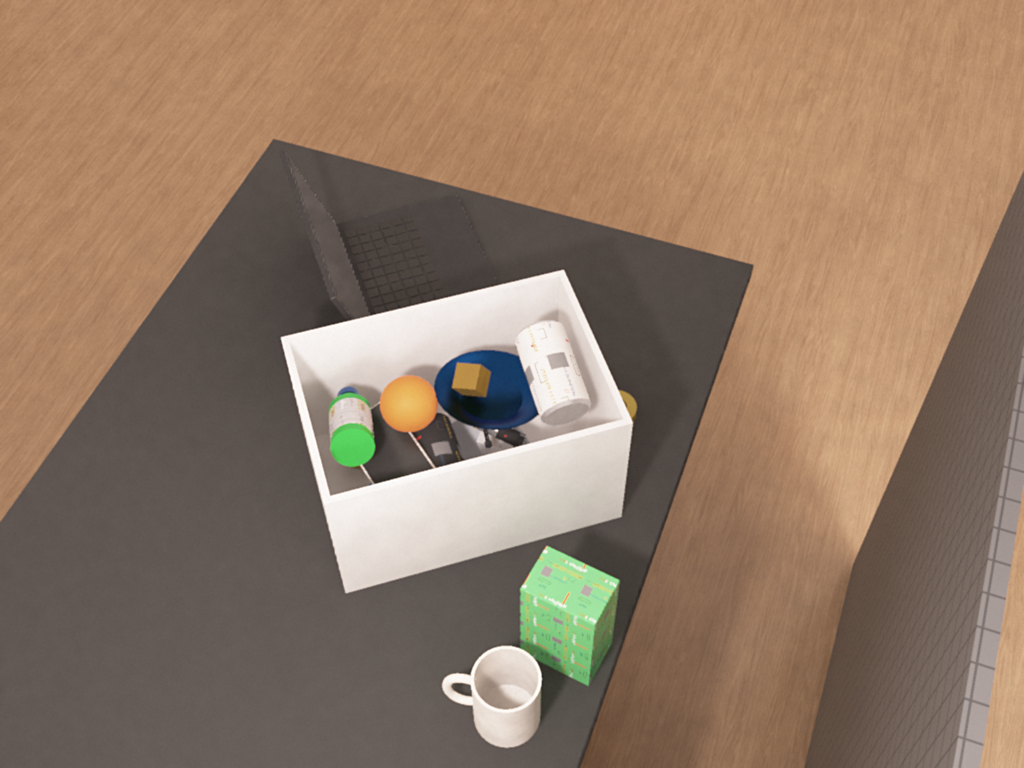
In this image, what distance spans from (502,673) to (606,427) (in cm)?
32.3

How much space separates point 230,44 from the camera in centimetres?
353.4

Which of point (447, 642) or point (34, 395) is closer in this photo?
point (447, 642)

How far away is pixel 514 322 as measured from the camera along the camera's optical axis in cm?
170.9

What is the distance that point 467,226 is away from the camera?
2.00 meters

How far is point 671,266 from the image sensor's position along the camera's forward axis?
1965 mm

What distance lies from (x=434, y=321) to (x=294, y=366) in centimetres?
19.8

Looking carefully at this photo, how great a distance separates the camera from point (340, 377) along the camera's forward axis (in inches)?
66.43

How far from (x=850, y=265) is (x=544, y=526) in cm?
163.9

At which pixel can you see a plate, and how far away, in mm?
[500,397], 1641 mm

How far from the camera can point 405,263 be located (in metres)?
1.96

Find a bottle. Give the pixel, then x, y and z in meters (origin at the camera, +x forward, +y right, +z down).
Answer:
[351,428], at (1.553, -0.198, 0.055)

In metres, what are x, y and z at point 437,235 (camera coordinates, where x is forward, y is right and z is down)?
(1.992, -0.118, -0.235)

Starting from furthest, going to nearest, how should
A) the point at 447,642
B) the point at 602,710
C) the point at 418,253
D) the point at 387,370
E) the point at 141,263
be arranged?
the point at 141,263, the point at 602,710, the point at 418,253, the point at 387,370, the point at 447,642

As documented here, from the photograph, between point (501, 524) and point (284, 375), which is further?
point (284, 375)

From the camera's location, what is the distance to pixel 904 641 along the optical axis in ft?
4.85

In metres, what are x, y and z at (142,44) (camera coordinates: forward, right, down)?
(3.537, -1.040, -0.955)

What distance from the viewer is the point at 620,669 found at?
94.53 inches

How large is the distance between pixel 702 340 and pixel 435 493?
56.2cm
